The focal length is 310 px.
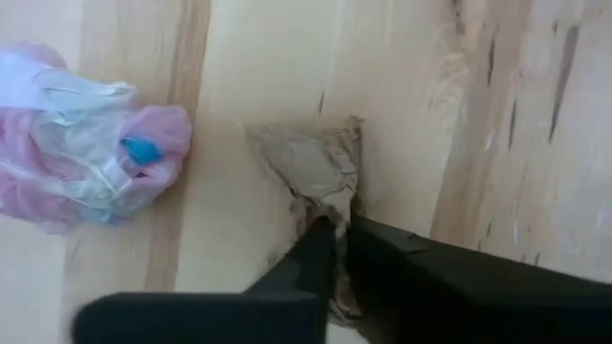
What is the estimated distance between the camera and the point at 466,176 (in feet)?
0.345

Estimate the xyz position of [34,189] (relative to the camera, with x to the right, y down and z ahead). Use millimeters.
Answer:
(-78, 4, 88)

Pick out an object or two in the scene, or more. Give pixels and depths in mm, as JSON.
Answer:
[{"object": "brown paper scrap", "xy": [311, 172], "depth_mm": 101}]

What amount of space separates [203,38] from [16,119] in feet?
0.187

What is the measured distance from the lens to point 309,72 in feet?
0.339

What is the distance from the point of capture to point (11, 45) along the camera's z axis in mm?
107

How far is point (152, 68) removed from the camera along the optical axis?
0.106 m

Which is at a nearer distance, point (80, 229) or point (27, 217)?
point (27, 217)

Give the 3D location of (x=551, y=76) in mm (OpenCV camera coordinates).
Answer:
(79, -31, 99)

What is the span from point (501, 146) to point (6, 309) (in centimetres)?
19.6

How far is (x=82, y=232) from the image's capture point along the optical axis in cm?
11.6

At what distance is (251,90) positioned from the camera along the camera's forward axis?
10.5 centimetres

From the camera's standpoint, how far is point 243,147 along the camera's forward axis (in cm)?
10.8

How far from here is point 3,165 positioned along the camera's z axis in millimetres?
87

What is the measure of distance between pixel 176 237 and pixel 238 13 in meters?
0.082

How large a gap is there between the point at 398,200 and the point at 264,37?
0.234 ft

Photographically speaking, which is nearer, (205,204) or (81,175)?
(81,175)
